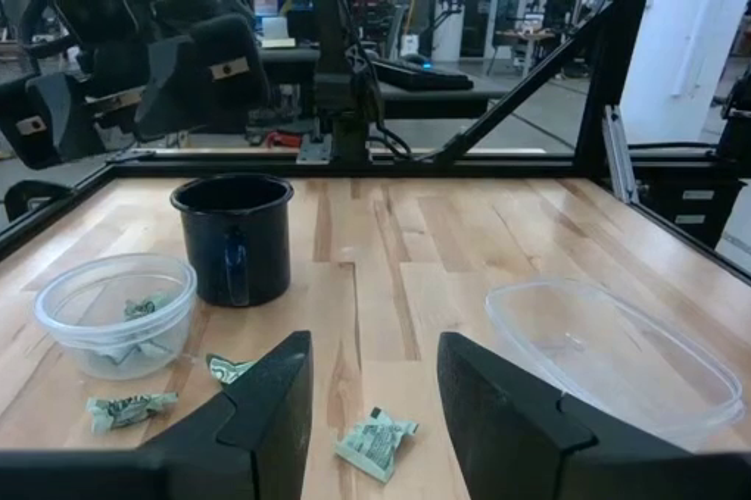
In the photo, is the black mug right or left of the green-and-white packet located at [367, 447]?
Left

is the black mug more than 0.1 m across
Nope

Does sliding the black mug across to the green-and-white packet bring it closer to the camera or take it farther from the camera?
Closer

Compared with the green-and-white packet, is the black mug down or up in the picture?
Up

